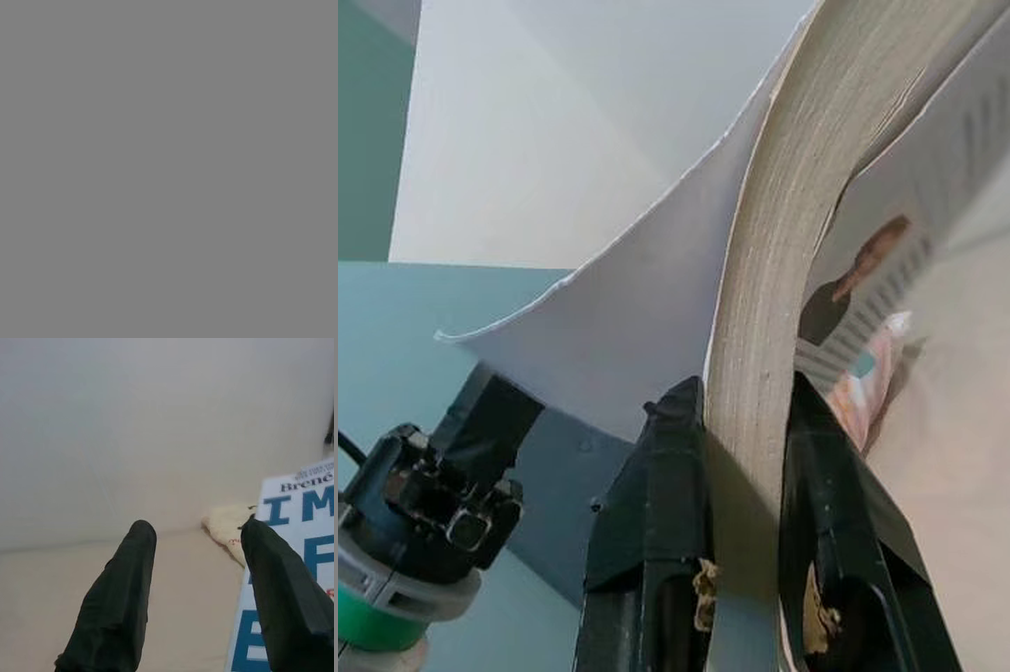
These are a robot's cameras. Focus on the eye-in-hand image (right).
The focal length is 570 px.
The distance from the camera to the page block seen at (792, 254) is 8.7 cm.
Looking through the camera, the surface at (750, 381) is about 8.5 cm away.
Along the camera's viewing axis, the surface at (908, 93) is 9.0 cm out.
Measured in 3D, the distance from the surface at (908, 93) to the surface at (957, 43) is 1.3 cm.
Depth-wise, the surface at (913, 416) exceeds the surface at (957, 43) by 76.2 cm.
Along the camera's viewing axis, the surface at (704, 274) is 10.1 cm out.
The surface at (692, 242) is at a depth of 9.9 cm.
